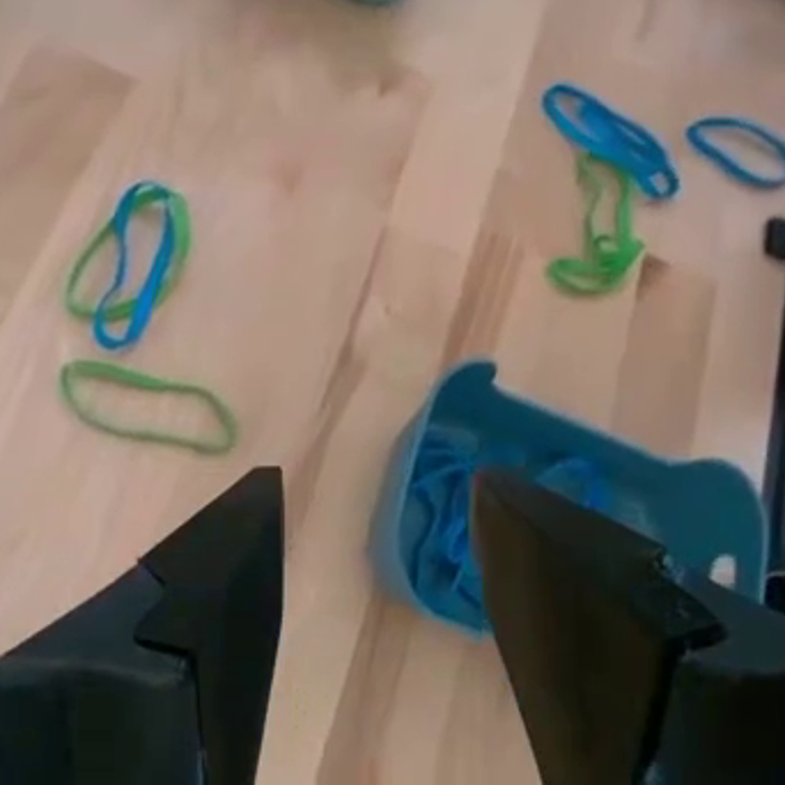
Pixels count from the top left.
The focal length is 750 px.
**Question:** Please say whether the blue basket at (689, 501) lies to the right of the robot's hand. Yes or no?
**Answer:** Yes.

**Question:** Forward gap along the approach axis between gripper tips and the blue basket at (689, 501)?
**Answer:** 196 millimetres.

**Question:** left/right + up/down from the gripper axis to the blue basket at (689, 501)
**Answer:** Right: 161 millimetres; down: 109 millimetres.

